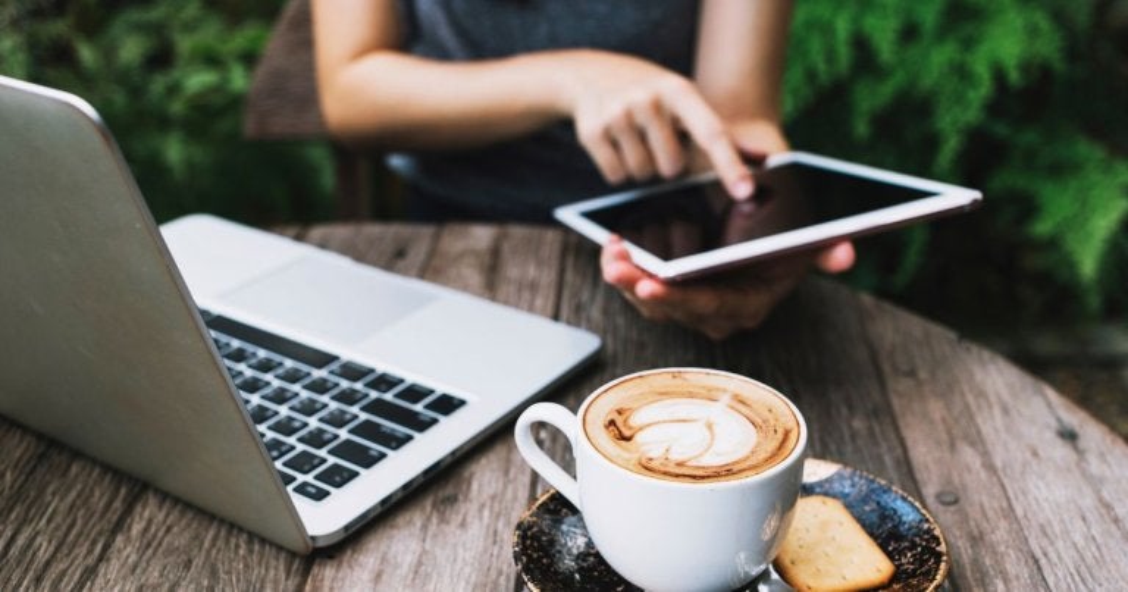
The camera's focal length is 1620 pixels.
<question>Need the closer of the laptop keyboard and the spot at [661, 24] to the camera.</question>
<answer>The laptop keyboard is nearer.</answer>
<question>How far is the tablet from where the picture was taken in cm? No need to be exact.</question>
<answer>I'd say 94 centimeters.</answer>
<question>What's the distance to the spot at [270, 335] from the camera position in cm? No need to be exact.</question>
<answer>Close to 93 centimeters.</answer>
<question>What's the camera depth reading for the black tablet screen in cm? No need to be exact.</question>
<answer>About 95 centimeters from the camera.</answer>
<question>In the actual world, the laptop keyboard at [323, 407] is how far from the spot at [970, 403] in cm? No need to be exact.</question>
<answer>approx 35 centimeters</answer>
